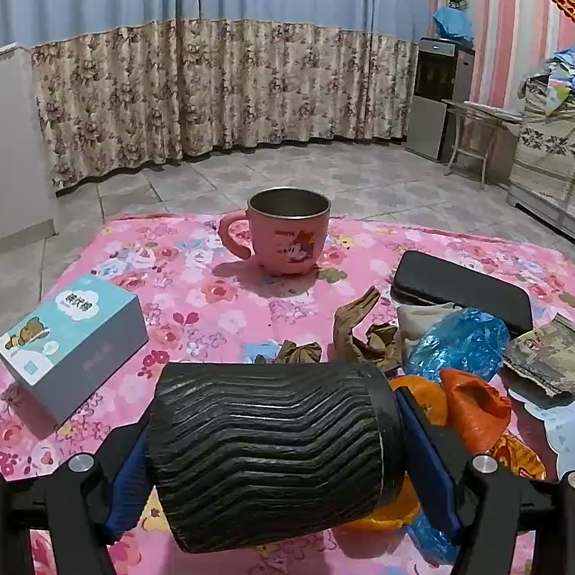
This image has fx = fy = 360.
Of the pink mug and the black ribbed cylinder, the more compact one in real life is the black ribbed cylinder.
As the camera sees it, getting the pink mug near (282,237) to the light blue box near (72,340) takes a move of 14.4 centimetres left, 8.4 centimetres down and 10.1 centimetres back.
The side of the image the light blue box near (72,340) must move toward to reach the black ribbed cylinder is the right.
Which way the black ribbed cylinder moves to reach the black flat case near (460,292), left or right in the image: right.
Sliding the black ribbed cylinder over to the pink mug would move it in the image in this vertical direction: up.
